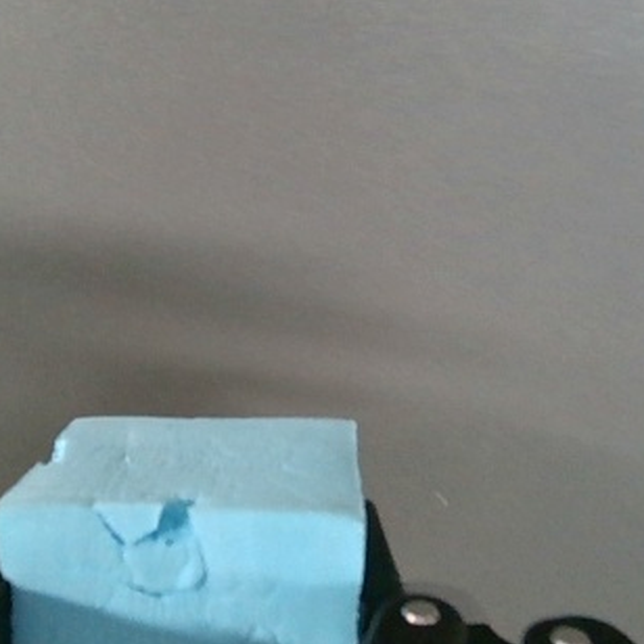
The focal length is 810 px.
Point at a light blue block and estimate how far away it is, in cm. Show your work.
Pixel: (178, 557)
Edges: (15, 591), (358, 591)
Size in the image = 358 - 15 = 343 px
Actual size ~ 5.5 cm
Depth = focal length * actual size / size in the image = 810 * 5.5 / 343 = 13.0 cm
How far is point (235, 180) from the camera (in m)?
0.258
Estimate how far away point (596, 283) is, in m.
0.251
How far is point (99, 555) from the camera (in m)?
0.128
